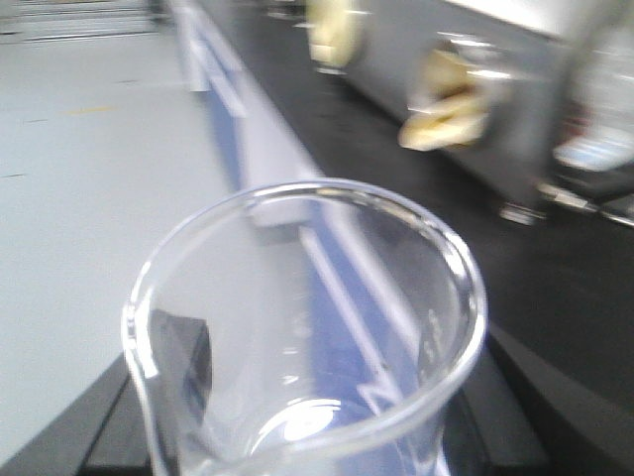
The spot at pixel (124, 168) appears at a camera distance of 89.3in.
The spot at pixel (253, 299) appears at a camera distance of 5.3in.
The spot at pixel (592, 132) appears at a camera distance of 23.5in.
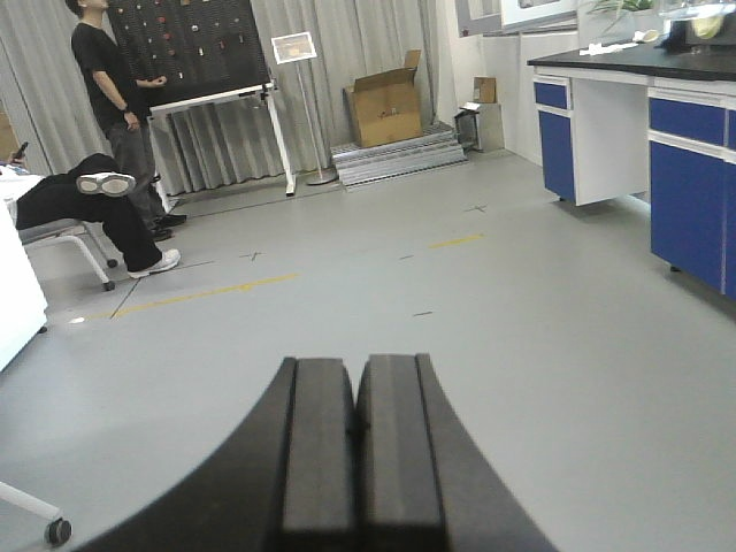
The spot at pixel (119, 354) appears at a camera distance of 90.4in.
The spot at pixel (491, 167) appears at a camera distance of 156.6in.
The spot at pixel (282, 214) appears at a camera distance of 151.0in.
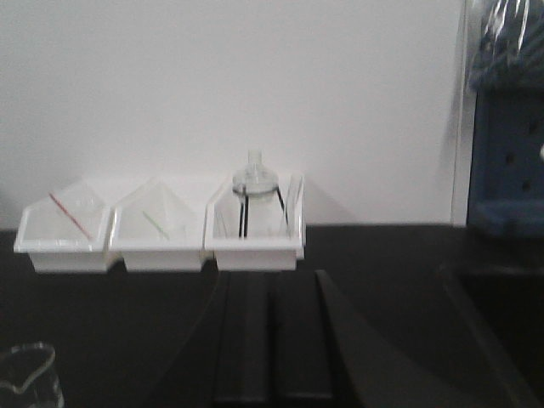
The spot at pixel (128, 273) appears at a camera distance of 27.0in.
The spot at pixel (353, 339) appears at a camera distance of 3.2in.
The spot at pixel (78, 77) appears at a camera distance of 33.0in.
